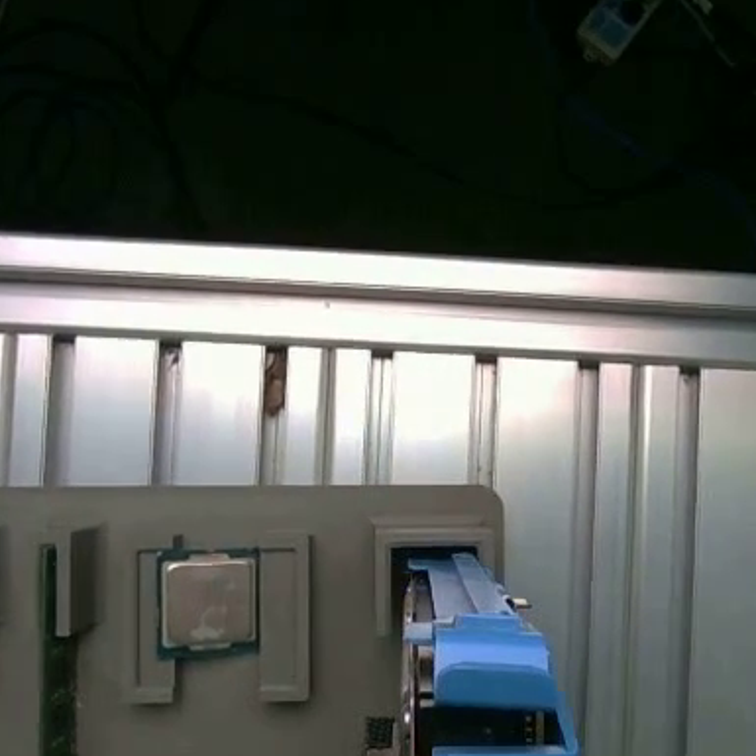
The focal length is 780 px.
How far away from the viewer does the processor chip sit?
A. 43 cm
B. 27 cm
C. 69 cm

B

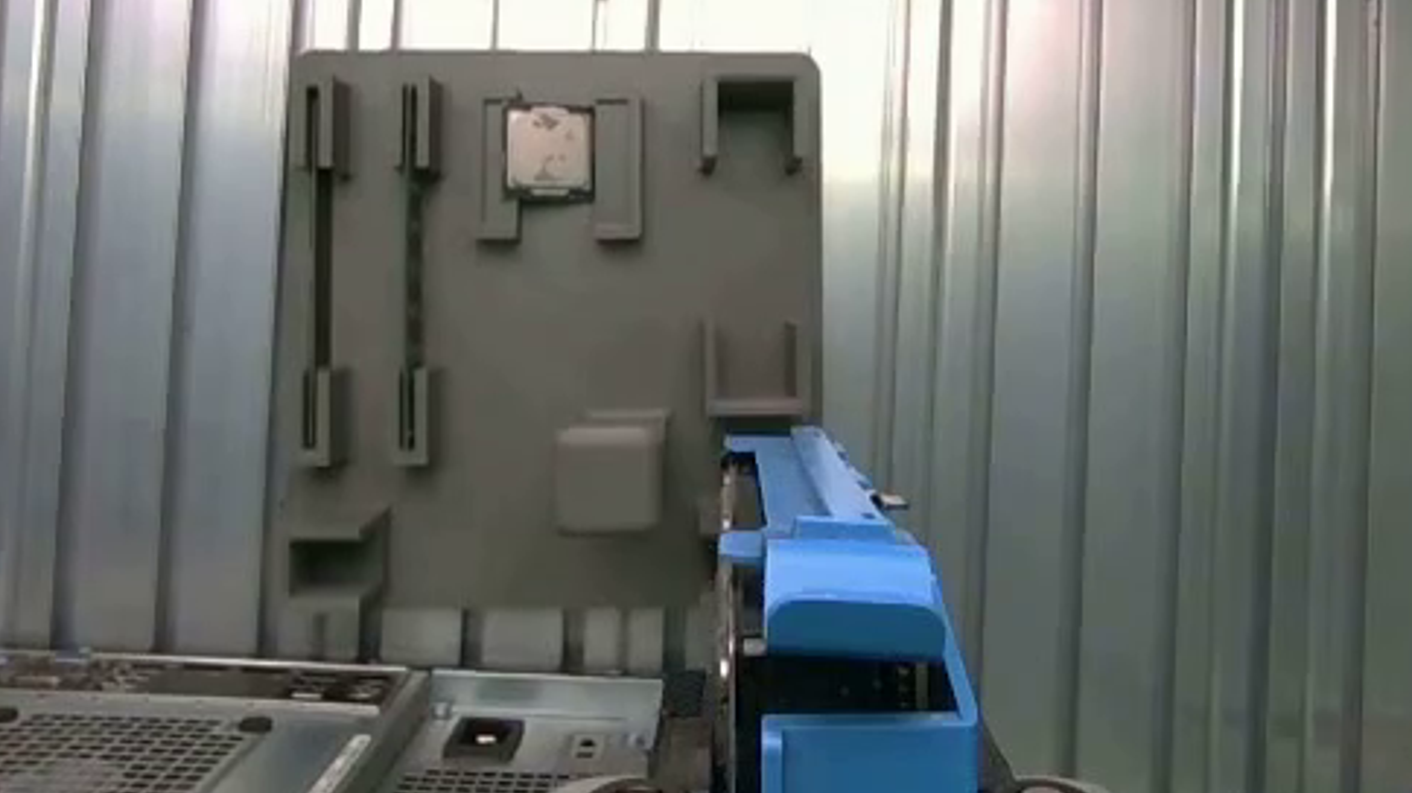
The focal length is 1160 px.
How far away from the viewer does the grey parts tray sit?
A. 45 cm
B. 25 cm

A

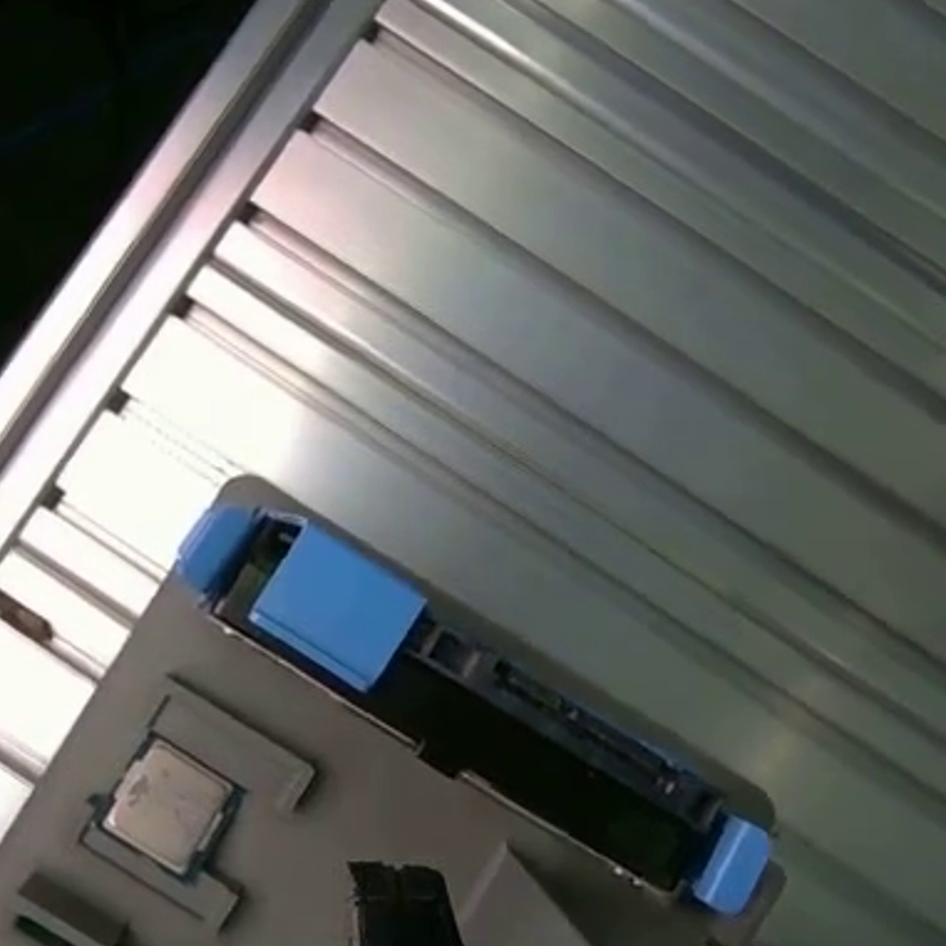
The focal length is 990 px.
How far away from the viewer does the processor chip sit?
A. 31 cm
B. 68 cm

A

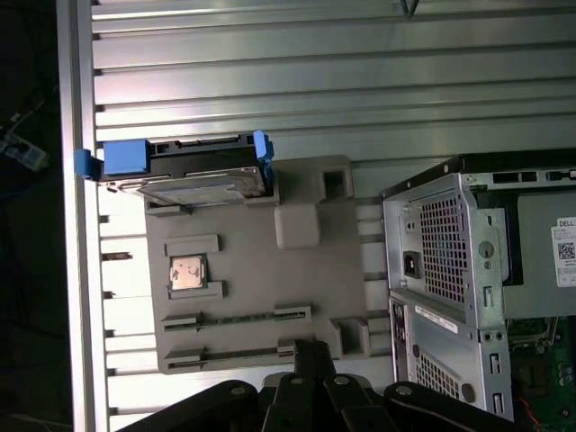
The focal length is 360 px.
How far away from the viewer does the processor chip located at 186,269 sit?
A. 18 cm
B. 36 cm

B

